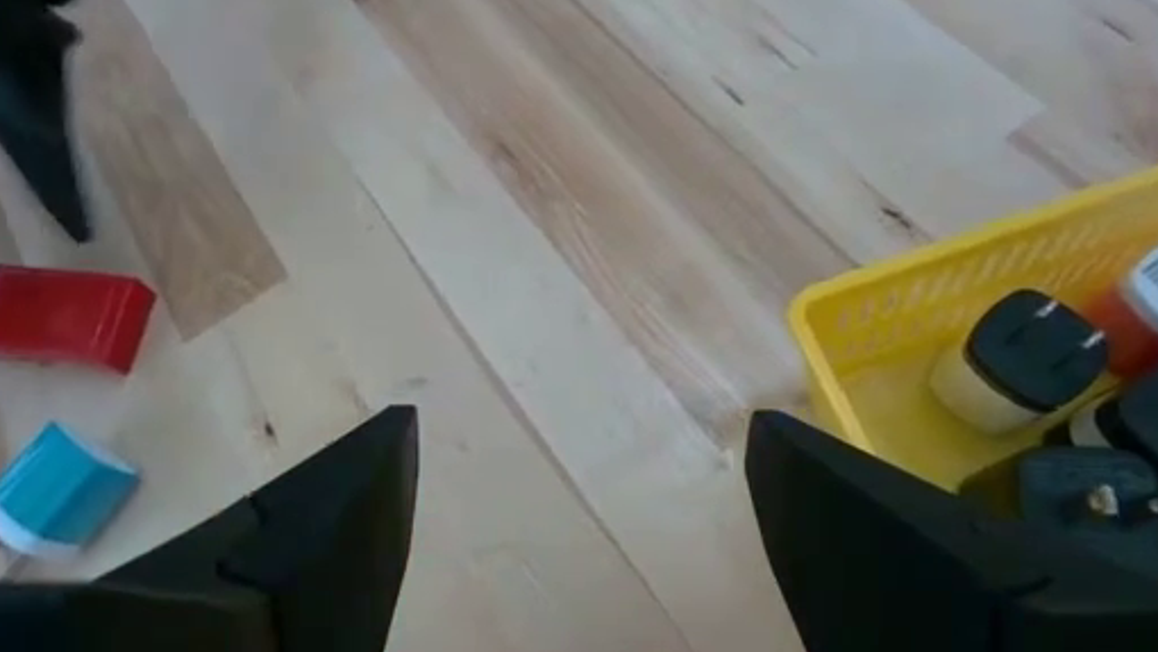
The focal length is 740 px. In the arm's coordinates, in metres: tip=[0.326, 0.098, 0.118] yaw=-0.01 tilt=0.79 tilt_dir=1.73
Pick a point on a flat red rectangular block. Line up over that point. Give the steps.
Flat red rectangular block: at (60, 319)
Where the gripper would land: (619, 546)
Offset right in the picture ≈ -0.200 m
Offset up in the picture ≈ 0.080 m
Picture right, in the arm's axes = (cos(yaw), sin(yaw)) = (cos(-0.01), sin(-0.01)) = (1.000, -0.010)
Picture up, in the arm's axes = (-sin(yaw), cos(yaw)) = (0.010, 1.000)
Move = offset right * picture right + offset up * picture up = -0.200 * (1.000, -0.010) + 0.080 * (0.010, 1.000) = (-0.199, 0.082) m
Goal = tip + move = (0.326, 0.098) + (-0.199, 0.082) = (0.127, 0.180) m
Distance to move = sqrt((-0.199)^2 + 0.082^2) = 0.215 m
Lined up to begin with (within 0.02 m)? 0.215 >= 0.02, so no
